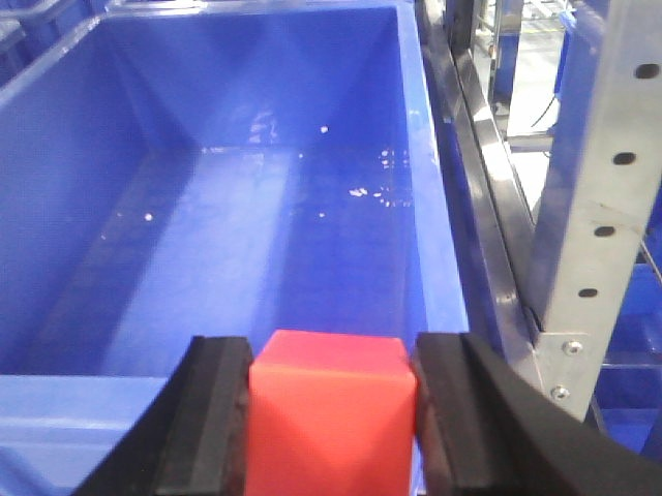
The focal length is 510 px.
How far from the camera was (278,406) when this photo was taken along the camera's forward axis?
10.1cm

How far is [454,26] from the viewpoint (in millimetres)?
869

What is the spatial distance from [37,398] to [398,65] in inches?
14.69

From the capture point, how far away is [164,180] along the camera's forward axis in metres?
0.604

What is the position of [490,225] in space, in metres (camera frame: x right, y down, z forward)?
(0.158, -0.006, 0.508)

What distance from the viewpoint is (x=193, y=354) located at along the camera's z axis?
0.101 metres

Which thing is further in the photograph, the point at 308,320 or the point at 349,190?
the point at 349,190

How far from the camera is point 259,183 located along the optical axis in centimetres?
58.7

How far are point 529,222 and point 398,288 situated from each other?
0.159m

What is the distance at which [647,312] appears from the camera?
109.8cm

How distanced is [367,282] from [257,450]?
1.201ft

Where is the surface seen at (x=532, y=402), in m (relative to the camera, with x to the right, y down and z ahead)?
(0.032, 0.027, 0.082)

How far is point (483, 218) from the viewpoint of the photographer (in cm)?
51.7

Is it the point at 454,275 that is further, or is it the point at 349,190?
the point at 349,190

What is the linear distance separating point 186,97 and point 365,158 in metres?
0.220

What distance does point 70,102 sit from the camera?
492mm

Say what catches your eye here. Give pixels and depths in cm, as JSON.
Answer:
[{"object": "red block", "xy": [333, 419], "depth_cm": 10.2}]

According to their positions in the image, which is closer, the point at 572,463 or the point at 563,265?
the point at 572,463
